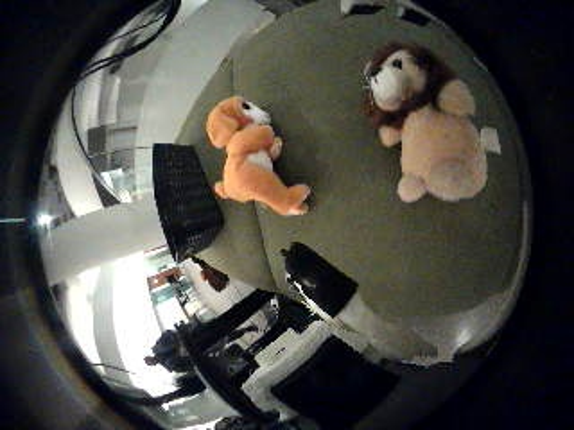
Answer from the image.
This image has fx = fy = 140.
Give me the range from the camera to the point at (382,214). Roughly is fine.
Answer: Approximately 148 mm.
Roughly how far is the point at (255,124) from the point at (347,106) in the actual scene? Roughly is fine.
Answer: Approximately 129 mm.
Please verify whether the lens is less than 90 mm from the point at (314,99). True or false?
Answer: False.
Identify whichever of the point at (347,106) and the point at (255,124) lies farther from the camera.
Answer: The point at (255,124).
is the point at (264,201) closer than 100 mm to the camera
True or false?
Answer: False.
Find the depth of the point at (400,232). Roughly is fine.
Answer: Approximately 138 mm.
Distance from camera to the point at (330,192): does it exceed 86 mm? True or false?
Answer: True.
